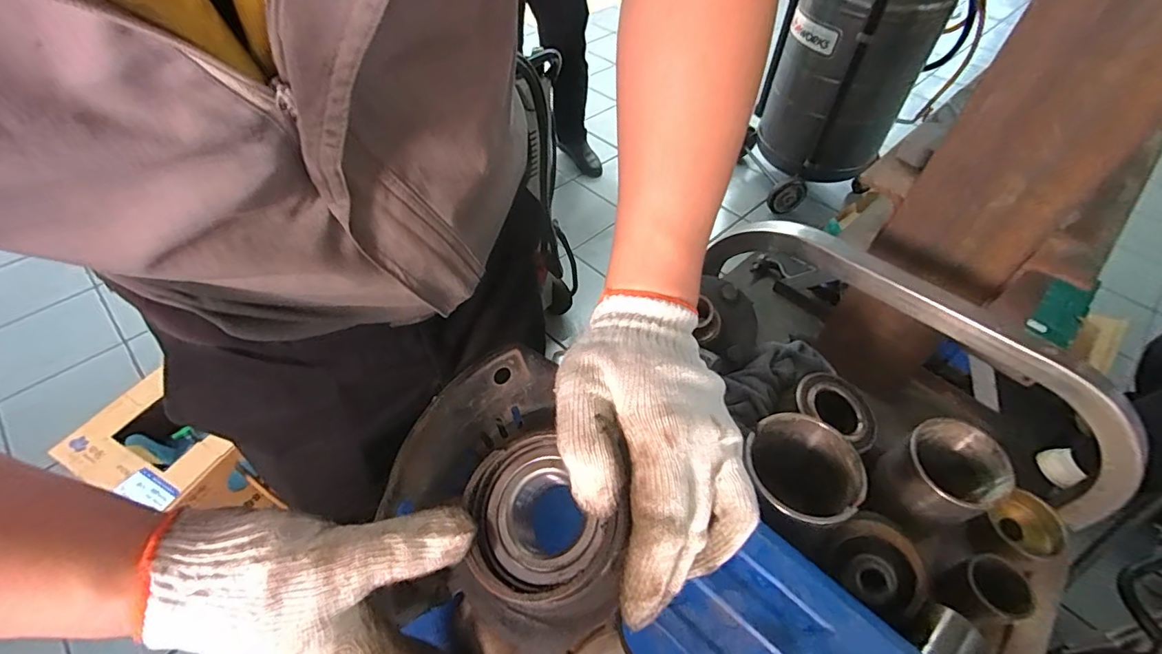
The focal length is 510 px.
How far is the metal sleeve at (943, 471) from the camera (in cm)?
40.1
